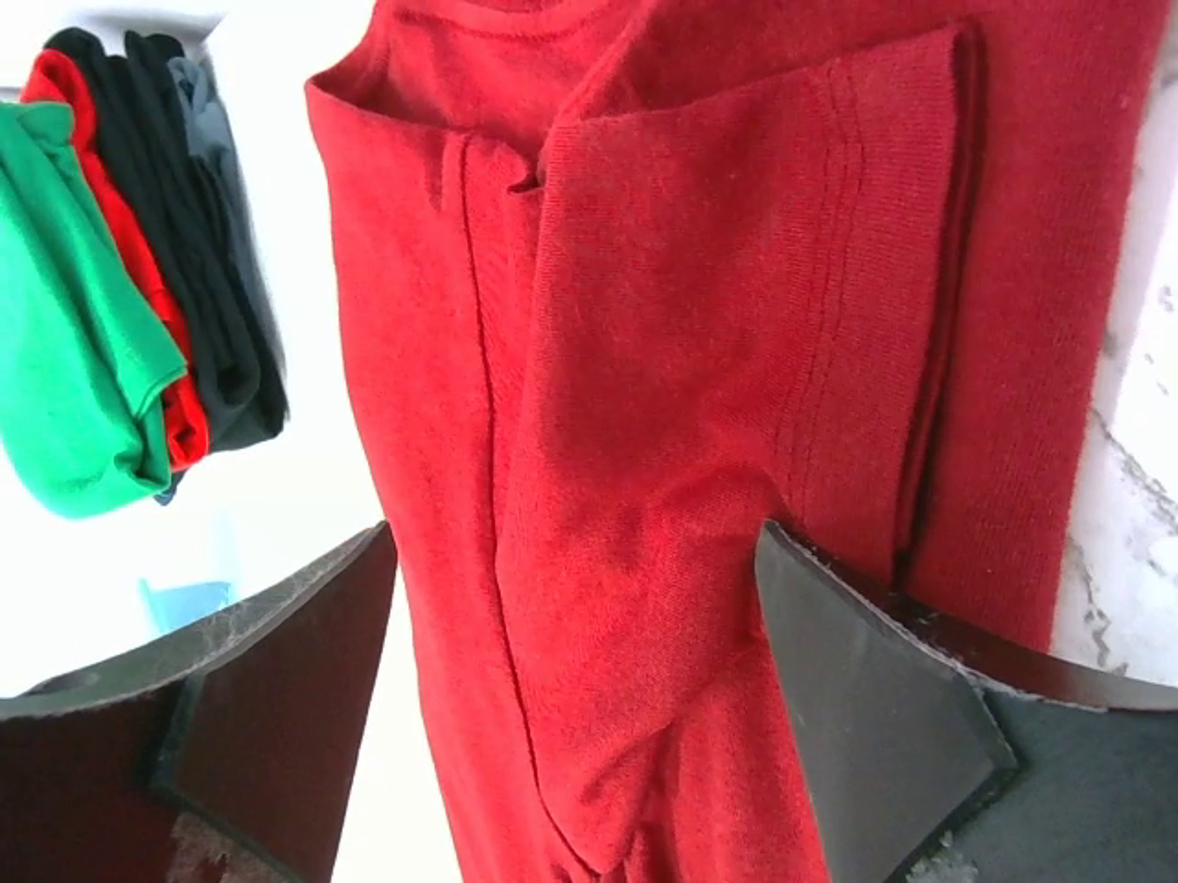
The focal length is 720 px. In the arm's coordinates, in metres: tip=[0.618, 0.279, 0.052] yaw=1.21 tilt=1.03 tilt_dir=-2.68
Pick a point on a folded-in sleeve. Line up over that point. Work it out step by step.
Folded-in sleeve: pixel (577, 550)
Going straight down, the gripper lands at: (586, 540)
Offset right in the image ≈ -0.002 m
Offset up in the image ≈ -0.002 m
Image right, in the arm's axes = (cos(yaw), sin(yaw)) = (cos(1.21), sin(1.21)) = (0.353, 0.936)
Image up, in the arm's axes = (-sin(yaw), cos(yaw)) = (-0.936, 0.353)
Move = offset right * image right + offset up * image up = -0.002 * (0.353, 0.936) + (-0.002) * (-0.936, 0.353) = (0.001, -0.003) m
Goal = tip + move = (0.618, 0.279) + (0.001, -0.003) = (0.619, 0.276) m
Distance to move = sqrt(0.001^2 + (-0.003)^2) = 0.003 m
Lined up to begin with (within 0.02 m)? 0.003 < 0.02, so yes
